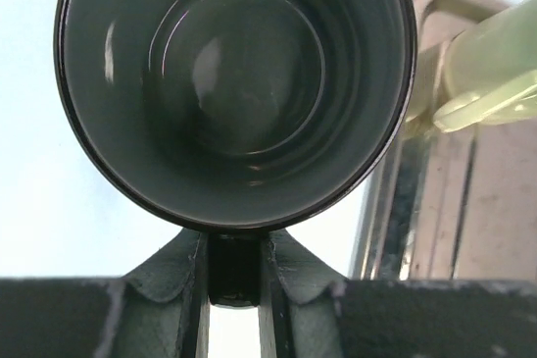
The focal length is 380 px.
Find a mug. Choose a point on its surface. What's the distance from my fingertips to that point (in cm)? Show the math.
Where the fingertips would meet: at (235, 211), depth ≈ 14.9 cm
Mug: at (235, 64), depth ≈ 12.8 cm
Ahead = object depth − fingertip depth = 12.8 − 14.9 = -2.1 cm
Right of the fingertips ≈ 0.0 cm
Down from the fingertips ≈ -5.2 cm
Total distance = √(ahead² + right² + down²) = √((-2.1)² + 0.0² + (-5.2)²) = 5.6 cm
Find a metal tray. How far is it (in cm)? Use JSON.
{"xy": [458, 206], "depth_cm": 32.1}
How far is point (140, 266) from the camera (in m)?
0.09
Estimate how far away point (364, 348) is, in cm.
3.0
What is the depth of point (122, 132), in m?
0.11
